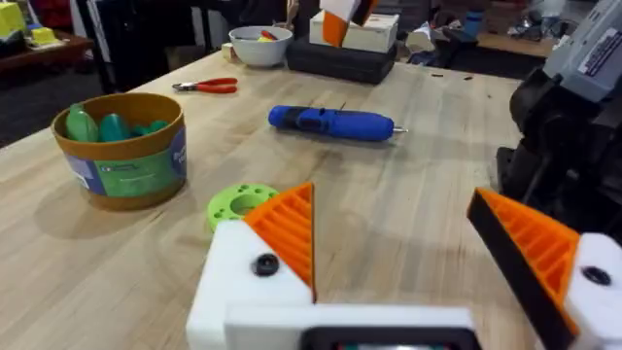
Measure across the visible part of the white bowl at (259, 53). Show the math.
Real span ≈ 12.2 cm
Edges: (233, 46), (286, 46)
Apparent span = 286 − 233 = 53 px
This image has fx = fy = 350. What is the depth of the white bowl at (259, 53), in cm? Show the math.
Distance = focal length × real span ÷ apparent span = 350 × 12.2 ÷ 53 = 80.6 cm
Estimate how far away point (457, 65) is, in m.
1.63
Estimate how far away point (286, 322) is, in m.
0.10
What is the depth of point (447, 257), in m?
0.38
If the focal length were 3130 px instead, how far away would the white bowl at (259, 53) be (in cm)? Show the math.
Distance = focal length × real span ÷ apparent span = 3130 × 12.2 ÷ 53 = 720.5 cm
